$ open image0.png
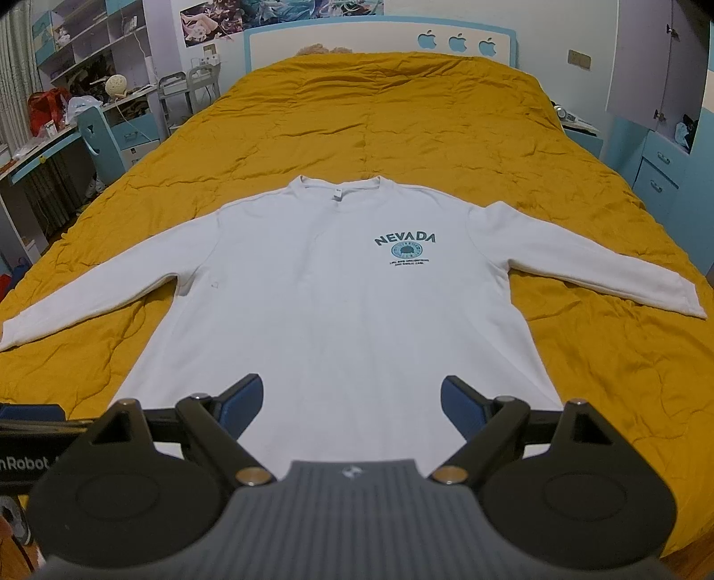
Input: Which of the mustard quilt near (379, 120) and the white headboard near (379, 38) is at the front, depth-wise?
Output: The mustard quilt
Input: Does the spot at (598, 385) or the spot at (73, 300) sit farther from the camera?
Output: The spot at (73, 300)
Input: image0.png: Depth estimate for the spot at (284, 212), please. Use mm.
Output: Approx. 606 mm
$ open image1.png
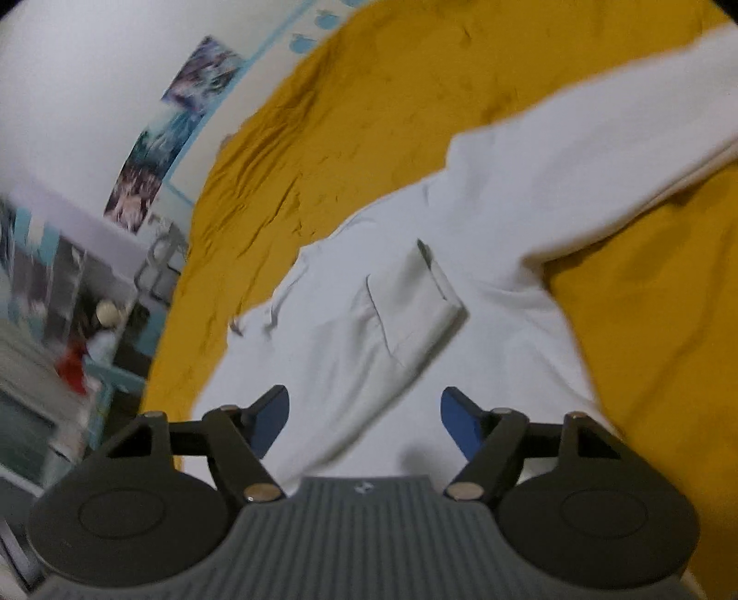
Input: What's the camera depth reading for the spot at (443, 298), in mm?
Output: Approx. 225 mm
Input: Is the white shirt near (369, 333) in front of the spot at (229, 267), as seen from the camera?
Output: Yep
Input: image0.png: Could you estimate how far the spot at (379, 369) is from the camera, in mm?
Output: Approx. 356 mm
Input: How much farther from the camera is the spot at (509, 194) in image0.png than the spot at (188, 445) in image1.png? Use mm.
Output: 538 mm
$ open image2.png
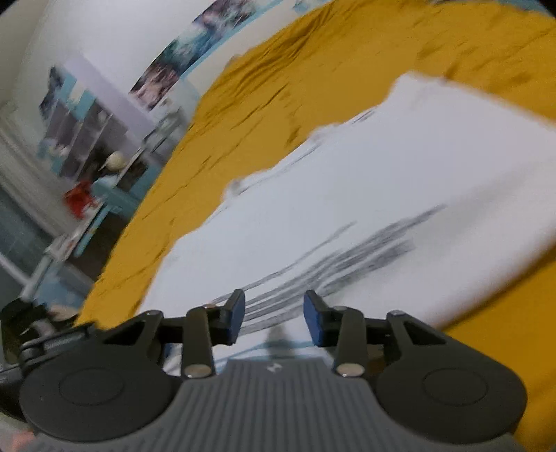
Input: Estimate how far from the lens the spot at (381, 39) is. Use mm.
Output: Approx. 582 mm
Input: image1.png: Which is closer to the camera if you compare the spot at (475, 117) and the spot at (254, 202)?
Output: The spot at (475, 117)
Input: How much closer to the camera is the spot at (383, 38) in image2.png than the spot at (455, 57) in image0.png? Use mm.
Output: 745 mm
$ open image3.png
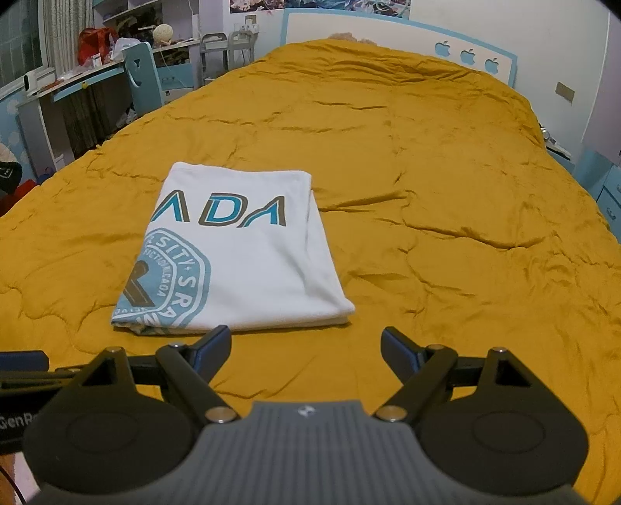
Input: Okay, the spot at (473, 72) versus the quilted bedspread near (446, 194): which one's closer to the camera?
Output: The quilted bedspread near (446, 194)
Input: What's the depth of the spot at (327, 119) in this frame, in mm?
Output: Approx. 814 mm
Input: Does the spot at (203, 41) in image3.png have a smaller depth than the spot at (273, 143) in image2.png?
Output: Nope
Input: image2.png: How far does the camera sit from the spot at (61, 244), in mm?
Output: Approx. 2180 mm
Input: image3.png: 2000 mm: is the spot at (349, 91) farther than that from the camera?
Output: Nope
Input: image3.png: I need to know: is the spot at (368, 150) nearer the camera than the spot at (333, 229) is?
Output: Nope
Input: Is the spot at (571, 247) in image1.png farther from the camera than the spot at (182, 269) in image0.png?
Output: Nope
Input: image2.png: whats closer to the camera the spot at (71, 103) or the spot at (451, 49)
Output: The spot at (451, 49)
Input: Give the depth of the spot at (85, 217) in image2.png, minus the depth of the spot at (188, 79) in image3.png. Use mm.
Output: 575 mm
